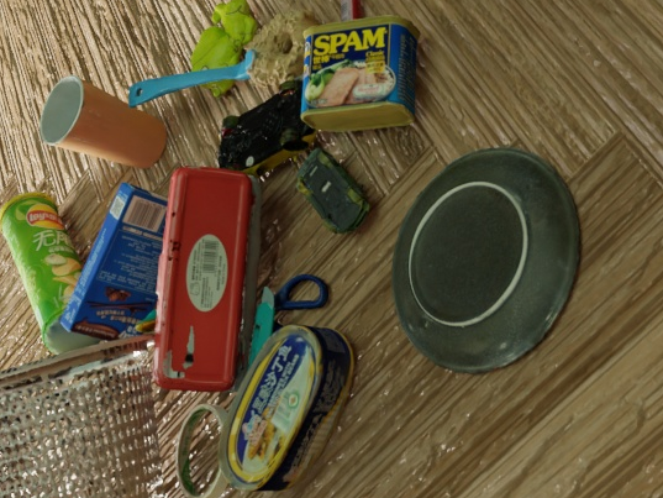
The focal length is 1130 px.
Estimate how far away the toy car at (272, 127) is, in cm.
108.1
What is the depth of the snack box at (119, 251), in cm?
114.8
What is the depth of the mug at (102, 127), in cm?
122.8
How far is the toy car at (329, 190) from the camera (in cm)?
99.5
